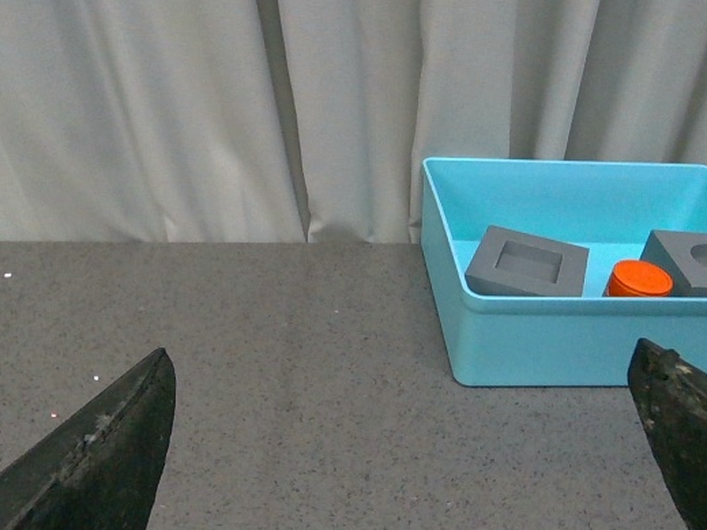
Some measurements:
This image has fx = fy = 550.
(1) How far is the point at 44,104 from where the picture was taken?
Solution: approx. 51.8 cm
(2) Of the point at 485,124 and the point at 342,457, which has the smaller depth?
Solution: the point at 342,457
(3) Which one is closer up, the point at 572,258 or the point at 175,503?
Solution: the point at 175,503
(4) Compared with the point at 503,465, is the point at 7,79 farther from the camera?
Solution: yes
